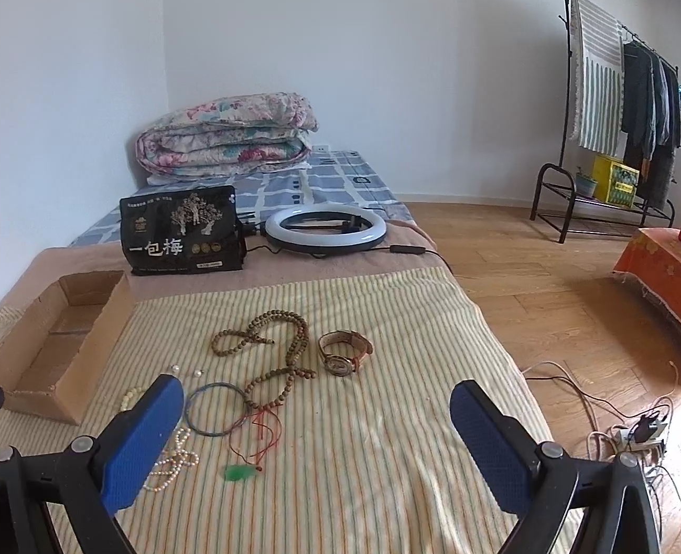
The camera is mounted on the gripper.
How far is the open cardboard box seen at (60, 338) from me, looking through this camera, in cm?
~35.9 centimeters.
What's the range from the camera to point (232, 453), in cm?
~26.7 centimeters.
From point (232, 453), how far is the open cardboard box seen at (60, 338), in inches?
~14.1 inches.
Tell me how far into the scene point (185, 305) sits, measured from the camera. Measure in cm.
~46.0 centimeters.
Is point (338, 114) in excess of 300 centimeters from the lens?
No.
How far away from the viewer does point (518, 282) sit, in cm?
~115.8 centimeters.
